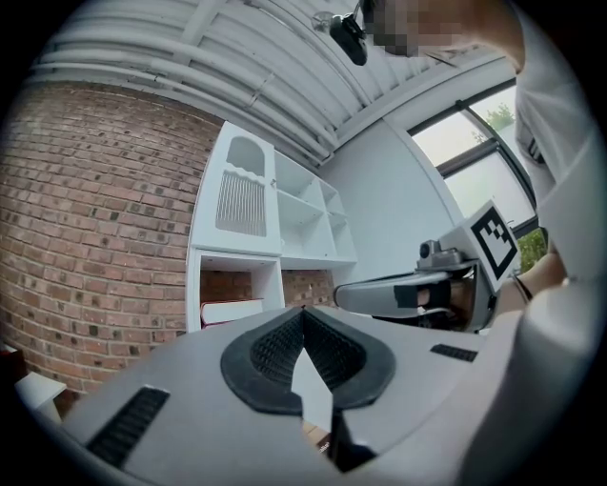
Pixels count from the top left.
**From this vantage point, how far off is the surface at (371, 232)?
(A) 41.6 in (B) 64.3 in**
A

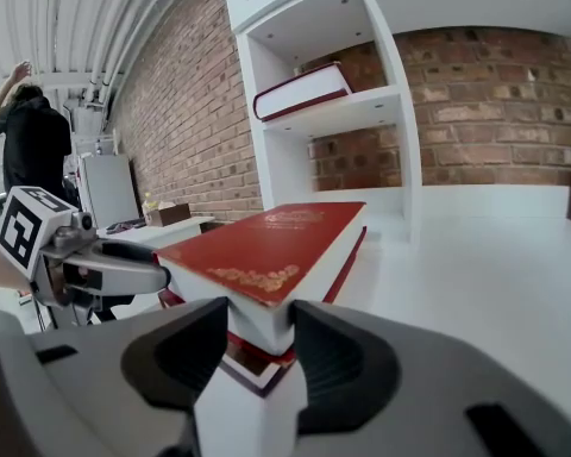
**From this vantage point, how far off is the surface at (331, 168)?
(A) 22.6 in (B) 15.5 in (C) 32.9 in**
A

